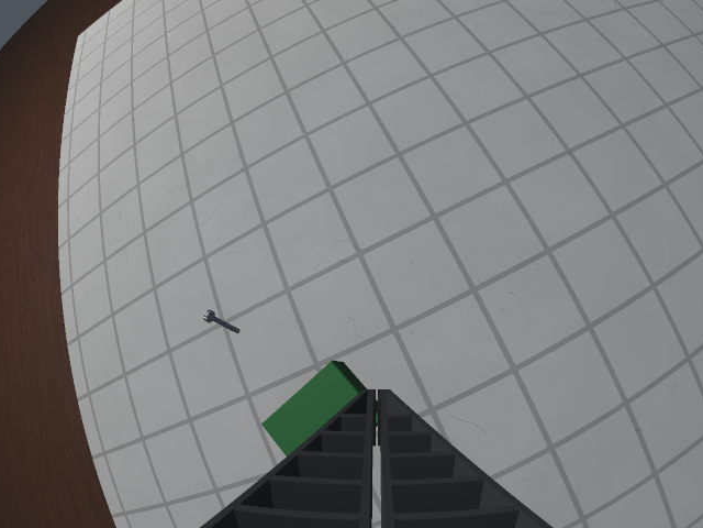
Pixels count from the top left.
Compute the norm of the vector from the box at column 313, row 406 to the spot at pixel column 256, row 394. (Unit: meters) -> 0.060 m.
Guess how far the box at column 313, row 406 is from the lens. (Unit: meters) -> 0.228 m.
In this picture, how far from the camera is the bolt at column 211, row 317? (Unit: meters) -> 0.286 m.
Find the real distance, not the image one, between the spot at pixel column 589, row 492 and the bolt at column 211, row 317. (Unit: meters) -> 0.290 m.
Does the camera see the spot at pixel column 60, row 495 from a shorter distance than the spot at pixel column 256, row 394? Yes or no? -> No.
